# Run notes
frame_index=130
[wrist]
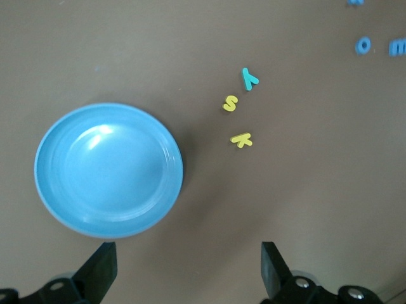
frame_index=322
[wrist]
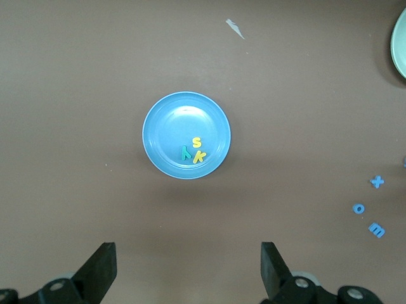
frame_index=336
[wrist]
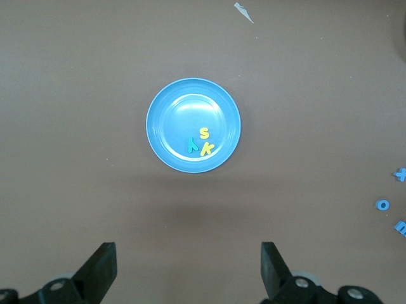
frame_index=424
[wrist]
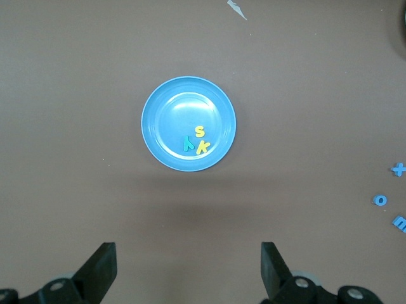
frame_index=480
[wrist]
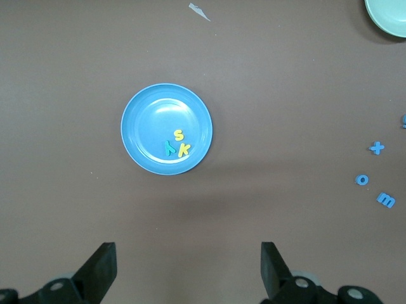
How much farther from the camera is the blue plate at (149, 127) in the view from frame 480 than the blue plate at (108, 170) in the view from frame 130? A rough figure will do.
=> 18 cm
